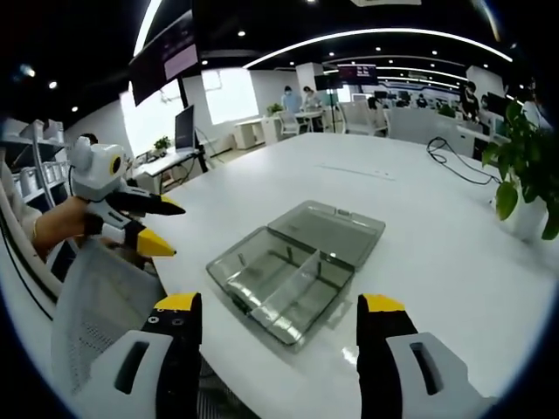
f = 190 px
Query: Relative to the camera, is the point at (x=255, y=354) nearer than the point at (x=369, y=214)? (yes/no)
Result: yes
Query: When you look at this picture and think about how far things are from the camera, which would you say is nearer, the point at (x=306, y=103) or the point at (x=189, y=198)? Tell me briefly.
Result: The point at (x=189, y=198), I think.
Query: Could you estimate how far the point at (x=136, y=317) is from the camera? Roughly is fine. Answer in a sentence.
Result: It's about 17 cm away.
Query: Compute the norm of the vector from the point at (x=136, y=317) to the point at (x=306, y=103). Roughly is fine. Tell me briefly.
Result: ~457 cm
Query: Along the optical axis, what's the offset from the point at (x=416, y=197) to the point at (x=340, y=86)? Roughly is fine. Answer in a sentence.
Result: The gap is 247 cm.
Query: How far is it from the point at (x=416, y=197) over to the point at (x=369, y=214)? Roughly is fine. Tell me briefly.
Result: Roughly 15 cm.
